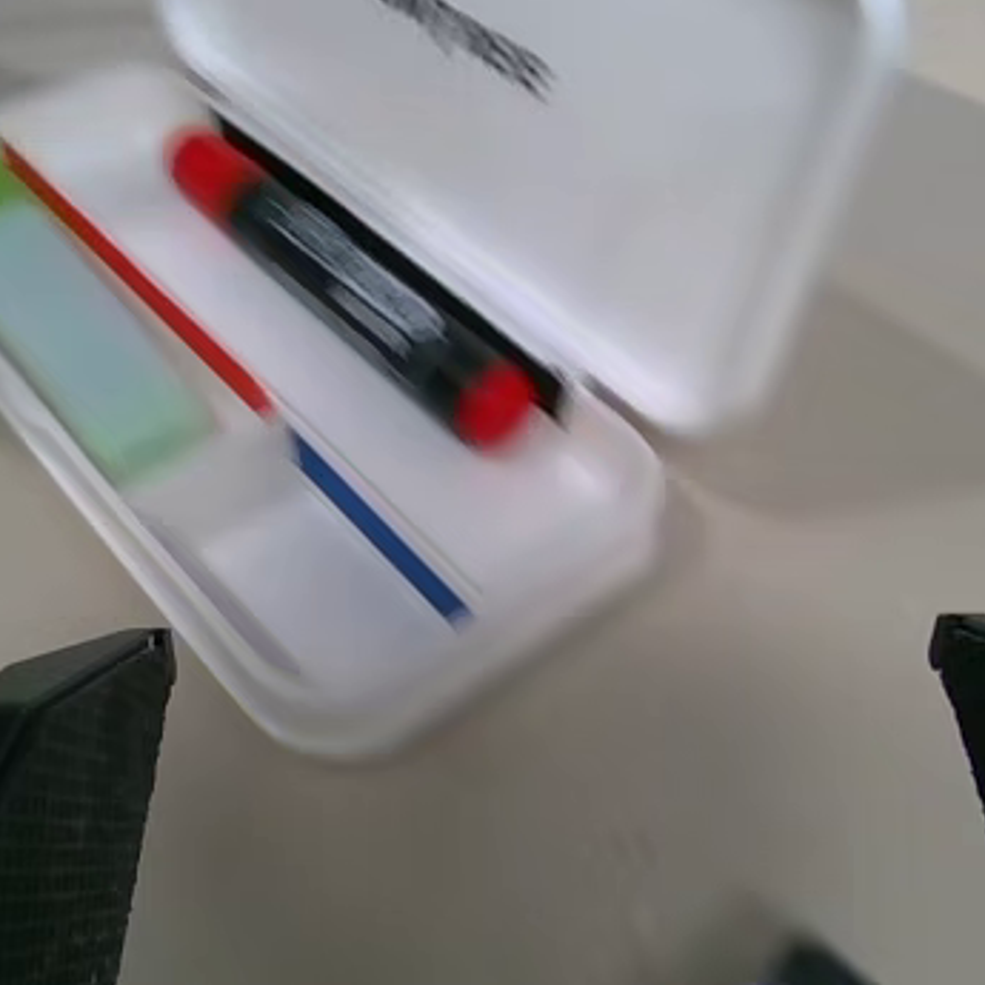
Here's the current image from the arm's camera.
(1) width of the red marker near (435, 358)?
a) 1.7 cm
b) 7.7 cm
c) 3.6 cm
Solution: a) 1.7 cm
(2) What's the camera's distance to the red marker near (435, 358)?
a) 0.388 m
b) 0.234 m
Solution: b) 0.234 m
